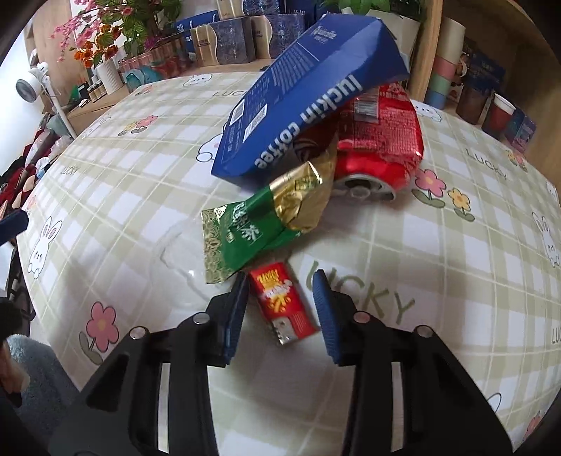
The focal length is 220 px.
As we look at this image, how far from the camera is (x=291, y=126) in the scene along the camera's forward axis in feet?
0.34

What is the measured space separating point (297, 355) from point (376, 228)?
103 millimetres

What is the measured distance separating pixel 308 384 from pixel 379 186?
126mm

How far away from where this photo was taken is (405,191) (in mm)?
169

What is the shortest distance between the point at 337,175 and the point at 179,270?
4.82 inches

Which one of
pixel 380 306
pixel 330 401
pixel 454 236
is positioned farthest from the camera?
pixel 454 236

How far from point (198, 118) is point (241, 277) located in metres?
0.25

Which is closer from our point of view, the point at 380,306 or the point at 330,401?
the point at 330,401

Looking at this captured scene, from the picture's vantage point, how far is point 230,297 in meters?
0.10

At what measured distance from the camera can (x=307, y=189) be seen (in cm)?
11.0

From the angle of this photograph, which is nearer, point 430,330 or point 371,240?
point 430,330

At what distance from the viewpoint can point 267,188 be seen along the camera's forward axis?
0.12m

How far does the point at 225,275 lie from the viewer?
0.12 meters

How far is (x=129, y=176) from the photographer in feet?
0.66

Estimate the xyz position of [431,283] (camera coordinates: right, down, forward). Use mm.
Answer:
(107, 42, 122)

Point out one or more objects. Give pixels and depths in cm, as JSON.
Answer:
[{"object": "crushed red can", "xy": [382, 140], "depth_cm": 13.2}, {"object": "checked tablecloth", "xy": [456, 246], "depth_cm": 13.6}]

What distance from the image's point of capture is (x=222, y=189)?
0.18 metres

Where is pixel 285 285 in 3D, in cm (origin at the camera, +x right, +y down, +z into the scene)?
(0.3, 3.5, 12.1)
